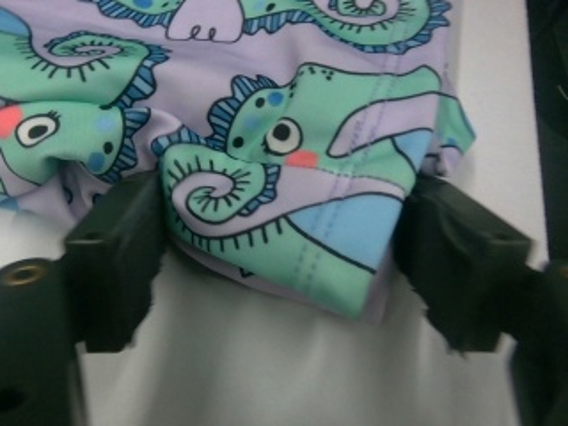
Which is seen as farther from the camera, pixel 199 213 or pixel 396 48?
pixel 396 48

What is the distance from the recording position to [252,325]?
0.09 metres

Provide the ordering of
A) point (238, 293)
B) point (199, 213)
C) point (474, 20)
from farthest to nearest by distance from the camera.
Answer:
point (474, 20), point (238, 293), point (199, 213)

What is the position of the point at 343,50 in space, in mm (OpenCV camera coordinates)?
(15, -40, 97)

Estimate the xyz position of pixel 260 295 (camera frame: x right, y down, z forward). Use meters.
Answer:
(-0.006, 0.021, 0.098)

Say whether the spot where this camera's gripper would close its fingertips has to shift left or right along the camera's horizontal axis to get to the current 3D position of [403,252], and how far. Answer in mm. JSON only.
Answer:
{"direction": "right", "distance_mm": 27}

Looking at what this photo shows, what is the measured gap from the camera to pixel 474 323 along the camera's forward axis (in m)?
0.07

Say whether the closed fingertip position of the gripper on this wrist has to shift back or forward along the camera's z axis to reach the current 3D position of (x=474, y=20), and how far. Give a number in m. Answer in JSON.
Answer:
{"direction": "forward", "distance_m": 0.034}

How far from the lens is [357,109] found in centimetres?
9.0

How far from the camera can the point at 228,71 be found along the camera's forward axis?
86 millimetres

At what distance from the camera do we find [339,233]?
0.08 meters

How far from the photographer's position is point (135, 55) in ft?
0.28

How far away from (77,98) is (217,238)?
44 millimetres

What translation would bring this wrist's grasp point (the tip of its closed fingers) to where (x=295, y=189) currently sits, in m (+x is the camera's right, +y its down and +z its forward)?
(0.002, -0.007, -0.028)

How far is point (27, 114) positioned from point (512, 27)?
161 millimetres

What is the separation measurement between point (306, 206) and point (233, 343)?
3.8 centimetres

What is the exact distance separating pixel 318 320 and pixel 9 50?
0.314 ft

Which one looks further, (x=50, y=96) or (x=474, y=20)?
(x=474, y=20)

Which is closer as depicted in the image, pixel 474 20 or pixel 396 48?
pixel 396 48

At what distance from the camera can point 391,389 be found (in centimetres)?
9.1

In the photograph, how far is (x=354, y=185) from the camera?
84 mm

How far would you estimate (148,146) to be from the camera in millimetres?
82

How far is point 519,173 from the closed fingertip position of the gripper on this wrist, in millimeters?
71

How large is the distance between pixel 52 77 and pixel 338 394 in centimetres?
9.5

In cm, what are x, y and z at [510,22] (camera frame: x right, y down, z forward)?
(8.3, -7.0, 14.8)

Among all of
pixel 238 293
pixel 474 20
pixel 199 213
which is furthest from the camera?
pixel 474 20
